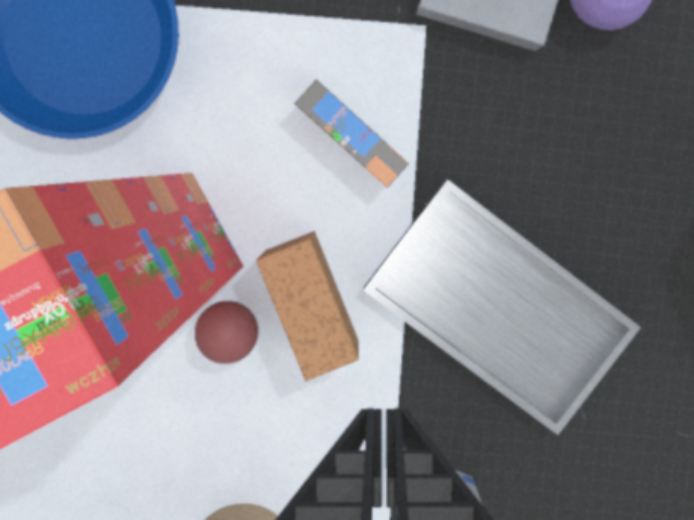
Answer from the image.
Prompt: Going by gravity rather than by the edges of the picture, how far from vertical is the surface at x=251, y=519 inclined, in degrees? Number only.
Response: 2

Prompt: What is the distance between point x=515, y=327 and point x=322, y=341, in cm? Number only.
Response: 13

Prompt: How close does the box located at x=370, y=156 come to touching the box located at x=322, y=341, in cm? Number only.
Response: 5

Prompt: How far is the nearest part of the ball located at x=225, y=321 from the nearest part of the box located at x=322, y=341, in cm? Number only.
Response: 2

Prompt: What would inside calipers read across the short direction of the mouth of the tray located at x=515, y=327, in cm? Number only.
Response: 8

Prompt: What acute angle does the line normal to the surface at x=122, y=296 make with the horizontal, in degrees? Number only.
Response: 0

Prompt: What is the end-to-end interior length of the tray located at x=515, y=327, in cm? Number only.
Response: 15

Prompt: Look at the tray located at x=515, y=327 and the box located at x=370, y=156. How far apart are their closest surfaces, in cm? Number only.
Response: 3

